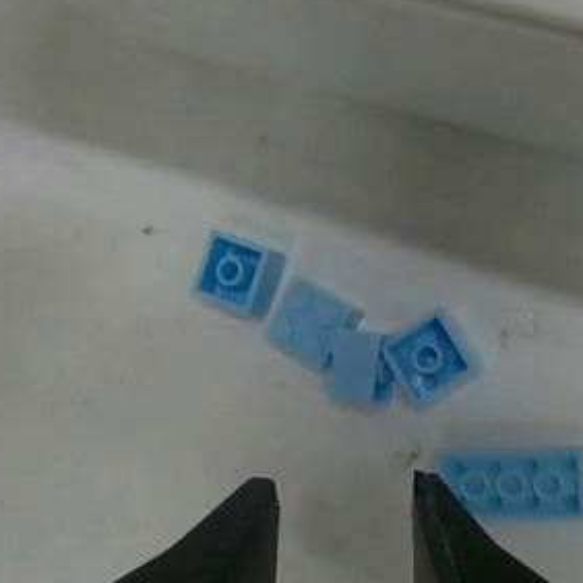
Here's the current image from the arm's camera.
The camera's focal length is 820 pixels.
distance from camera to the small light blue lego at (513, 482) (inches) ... 7
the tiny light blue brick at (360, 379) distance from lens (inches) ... 7
